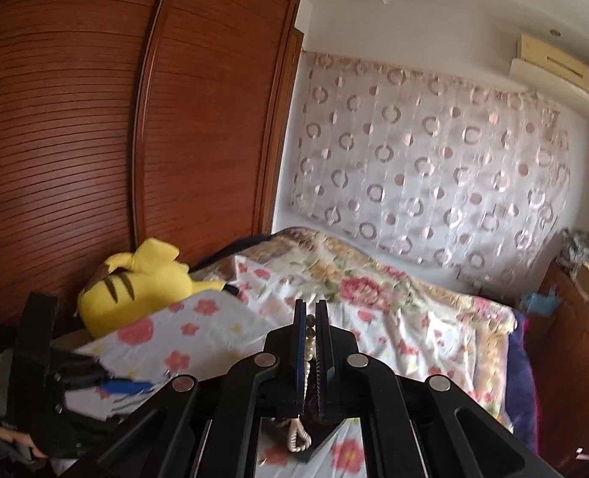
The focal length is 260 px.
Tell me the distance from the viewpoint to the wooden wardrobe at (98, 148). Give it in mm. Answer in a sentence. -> Measured from the camera, the wooden wardrobe at (98, 148) is 627 millimeters away.
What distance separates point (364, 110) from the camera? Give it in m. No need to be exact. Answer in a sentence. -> Point (364, 110) is at a depth of 1.85 meters.
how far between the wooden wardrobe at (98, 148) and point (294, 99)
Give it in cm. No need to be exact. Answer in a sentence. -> A string stretched from the wooden wardrobe at (98, 148) to point (294, 99) would measure 188 centimeters.
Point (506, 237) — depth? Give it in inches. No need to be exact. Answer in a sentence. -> The distance between the lens and point (506, 237) is 58 inches.
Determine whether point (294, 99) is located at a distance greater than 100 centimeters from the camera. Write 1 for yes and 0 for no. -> 1
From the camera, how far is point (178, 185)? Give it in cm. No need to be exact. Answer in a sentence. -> In this image, the depth of point (178, 185) is roughly 94 centimeters.
